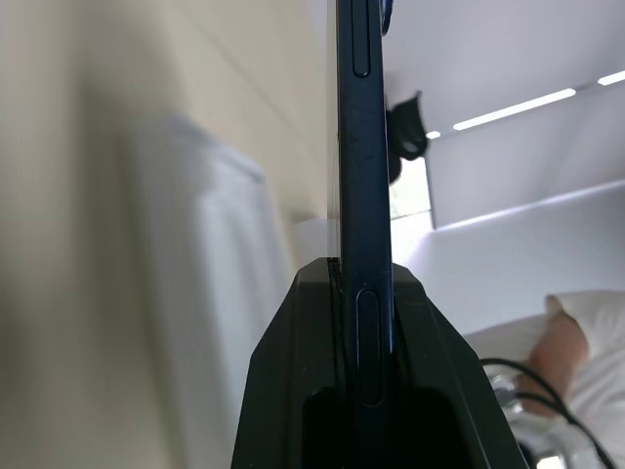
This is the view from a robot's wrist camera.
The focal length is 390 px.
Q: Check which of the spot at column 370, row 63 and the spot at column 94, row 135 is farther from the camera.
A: The spot at column 94, row 135.
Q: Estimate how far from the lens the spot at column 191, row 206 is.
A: 19.9 centimeters.
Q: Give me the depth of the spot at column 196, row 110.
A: 23.7 centimeters.
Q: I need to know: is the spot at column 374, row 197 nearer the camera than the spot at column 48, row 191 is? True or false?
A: True.
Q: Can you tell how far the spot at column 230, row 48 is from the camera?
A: 32.8 centimeters.
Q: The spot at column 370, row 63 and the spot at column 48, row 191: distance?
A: 11.3 centimeters.
